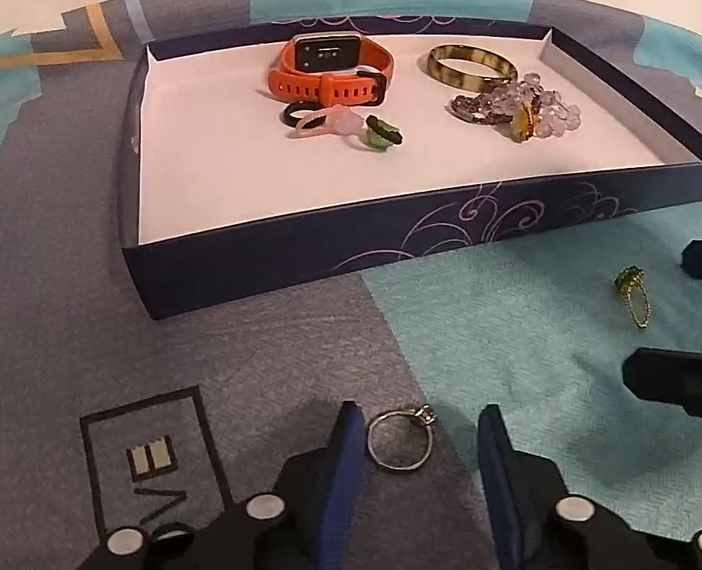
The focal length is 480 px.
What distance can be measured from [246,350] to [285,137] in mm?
118

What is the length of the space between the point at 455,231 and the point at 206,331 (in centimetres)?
9.3

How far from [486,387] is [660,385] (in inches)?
2.18

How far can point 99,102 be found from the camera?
0.25 metres

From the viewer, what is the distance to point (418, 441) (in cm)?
12.6

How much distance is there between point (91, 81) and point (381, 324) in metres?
0.27

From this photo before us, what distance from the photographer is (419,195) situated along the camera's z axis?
14.7 centimetres

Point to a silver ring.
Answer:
(401, 439)

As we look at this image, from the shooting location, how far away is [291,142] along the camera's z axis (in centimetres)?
21.6

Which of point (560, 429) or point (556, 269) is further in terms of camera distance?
point (556, 269)

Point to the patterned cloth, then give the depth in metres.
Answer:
[31, 345], 0.137 metres

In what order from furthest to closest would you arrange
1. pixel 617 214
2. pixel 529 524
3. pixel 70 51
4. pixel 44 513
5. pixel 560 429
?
pixel 70 51, pixel 617 214, pixel 560 429, pixel 44 513, pixel 529 524

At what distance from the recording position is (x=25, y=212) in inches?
7.08

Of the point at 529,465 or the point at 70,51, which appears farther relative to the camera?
the point at 70,51

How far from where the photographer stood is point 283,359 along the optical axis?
0.14 metres

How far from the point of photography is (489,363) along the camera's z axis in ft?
0.47

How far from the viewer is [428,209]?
0.15 metres

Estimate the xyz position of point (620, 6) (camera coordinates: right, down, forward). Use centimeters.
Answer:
(28.7, -32.0, 40.0)

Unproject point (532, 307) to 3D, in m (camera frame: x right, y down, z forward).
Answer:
(0.064, 0.008, 0.159)
